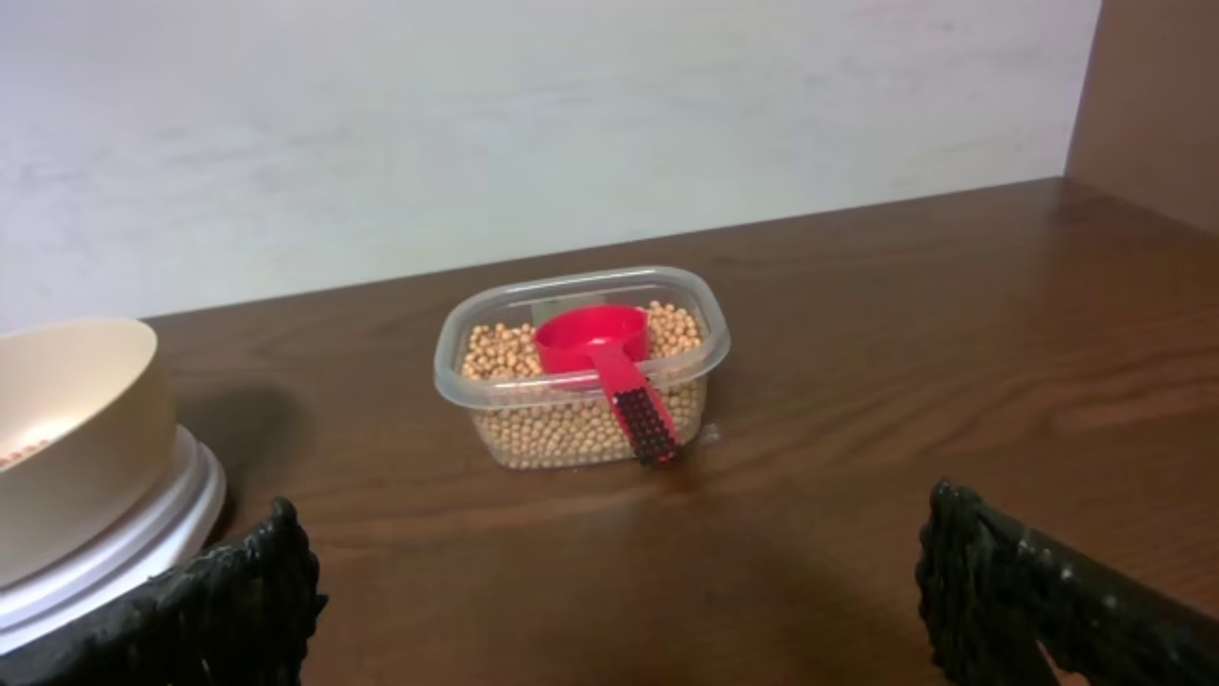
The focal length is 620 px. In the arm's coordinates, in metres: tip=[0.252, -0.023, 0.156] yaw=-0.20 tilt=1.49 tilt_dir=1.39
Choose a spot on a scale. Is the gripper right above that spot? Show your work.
Scale: pixel (155, 536)
Where the gripper would land: below the image
Offset right in the image ≈ -0.244 m
Offset up in the image ≈ 0.151 m
Image right, in the arm's axes = (cos(yaw), sin(yaw)) = (cos(-0.20), sin(-0.20)) = (0.980, -0.199)
Image up, in the arm's axes = (-sin(yaw), cos(yaw)) = (0.199, 0.980)
Move = offset right · image right + offset up · image up = -0.244 · (0.980, -0.199) + 0.151 · (0.199, 0.980) = (-0.209, 0.197) m
New position = tip + move = (0.252, -0.023) + (-0.209, 0.197) = (0.043, 0.174) m
Distance to move = √((-0.209)² + 0.197²) = 0.287 m
Lined up (within 0.02 m)? 0.287 ≥ 0.02, so no
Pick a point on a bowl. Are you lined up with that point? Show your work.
Bowl: pixel (96, 448)
Where the gripper would land: below the image
Offset right in the image ≈ -0.235 m
Offset up in the image ≈ 0.143 m
Image right, in the arm's axes = (cos(yaw), sin(yaw)) = (cos(-0.20), sin(-0.20)) = (0.980, -0.199)
Image up, in the arm's axes = (-sin(yaw), cos(yaw)) = (0.199, 0.980)
Move = offset right · image right + offset up · image up = -0.235 · (0.980, -0.199) + 0.143 · (0.199, 0.980) = (-0.202, 0.187) m
New position = tip + move = (0.252, -0.023) + (-0.202, 0.187) = (0.050, 0.164) m
Distance to move = √((-0.202)² + 0.187²) = 0.275 m
Lined up (within 0.02 m)? 0.275 ≥ 0.02, so no
